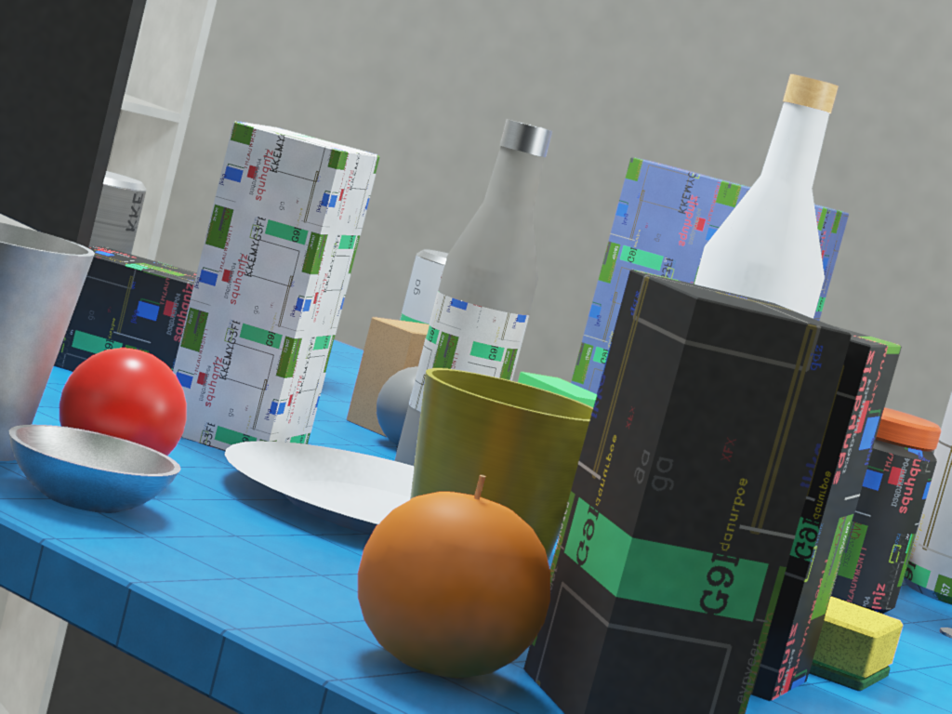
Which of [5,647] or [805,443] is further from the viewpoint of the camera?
[5,647]

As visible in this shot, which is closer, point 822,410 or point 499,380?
point 822,410

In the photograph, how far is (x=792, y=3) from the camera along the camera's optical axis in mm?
4796

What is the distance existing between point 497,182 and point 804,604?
0.420m

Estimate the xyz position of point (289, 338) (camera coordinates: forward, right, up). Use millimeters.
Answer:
(1239, -109, 11)

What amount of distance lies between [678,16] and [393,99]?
716 millimetres

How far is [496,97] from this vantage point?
447.9 centimetres

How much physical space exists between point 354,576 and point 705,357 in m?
0.258

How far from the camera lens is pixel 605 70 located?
4595 mm

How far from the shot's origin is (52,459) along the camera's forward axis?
99.8 cm

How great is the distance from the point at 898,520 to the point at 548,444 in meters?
0.348

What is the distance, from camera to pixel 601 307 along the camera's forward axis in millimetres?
1596

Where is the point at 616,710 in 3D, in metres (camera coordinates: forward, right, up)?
(0.869, 0.058, -0.146)

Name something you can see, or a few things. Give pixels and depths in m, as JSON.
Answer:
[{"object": "ball", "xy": [125, 399], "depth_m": 1.084}]

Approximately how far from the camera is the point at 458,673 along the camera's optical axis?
0.878 meters

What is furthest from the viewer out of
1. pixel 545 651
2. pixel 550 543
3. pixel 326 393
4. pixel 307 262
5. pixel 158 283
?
pixel 326 393

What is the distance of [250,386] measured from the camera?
1.247m

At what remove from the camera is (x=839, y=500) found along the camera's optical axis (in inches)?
39.62
